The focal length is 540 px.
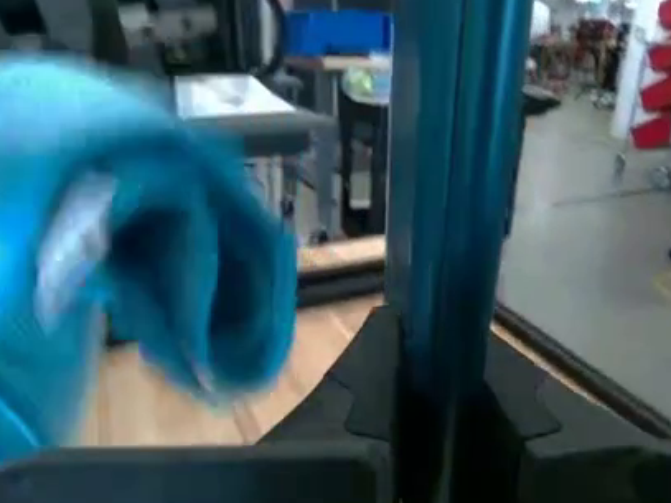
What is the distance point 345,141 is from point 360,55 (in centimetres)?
49.8

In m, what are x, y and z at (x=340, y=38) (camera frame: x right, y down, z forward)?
(0.034, -1.216, 3.043)

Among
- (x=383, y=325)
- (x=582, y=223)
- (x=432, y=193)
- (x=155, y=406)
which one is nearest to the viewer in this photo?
(x=432, y=193)

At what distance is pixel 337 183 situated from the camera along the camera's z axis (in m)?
3.37

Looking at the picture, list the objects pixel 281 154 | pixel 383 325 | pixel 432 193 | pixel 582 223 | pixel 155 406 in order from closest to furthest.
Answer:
1. pixel 432 193
2. pixel 383 325
3. pixel 155 406
4. pixel 281 154
5. pixel 582 223

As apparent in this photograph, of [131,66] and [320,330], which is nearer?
[131,66]

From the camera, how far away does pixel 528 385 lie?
70 millimetres

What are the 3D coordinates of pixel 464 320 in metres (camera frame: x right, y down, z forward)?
(0.016, 0.009, 0.067)

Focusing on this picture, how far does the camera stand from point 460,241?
0.206ft

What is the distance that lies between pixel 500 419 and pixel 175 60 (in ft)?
0.89

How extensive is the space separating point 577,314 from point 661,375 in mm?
558

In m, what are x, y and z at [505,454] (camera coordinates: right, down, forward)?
(0.020, 0.024, 0.062)

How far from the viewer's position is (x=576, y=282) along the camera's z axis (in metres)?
3.09

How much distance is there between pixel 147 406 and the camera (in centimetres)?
52.9

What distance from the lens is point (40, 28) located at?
231mm

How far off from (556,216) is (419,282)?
14.551 ft

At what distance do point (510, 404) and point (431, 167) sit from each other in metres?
0.03

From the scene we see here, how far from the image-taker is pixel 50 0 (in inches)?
8.92

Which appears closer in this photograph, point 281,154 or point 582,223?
point 281,154

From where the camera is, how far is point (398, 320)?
93 mm

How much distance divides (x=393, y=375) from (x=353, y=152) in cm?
319.0

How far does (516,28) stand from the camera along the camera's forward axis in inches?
2.16

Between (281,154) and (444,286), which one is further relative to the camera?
(281,154)
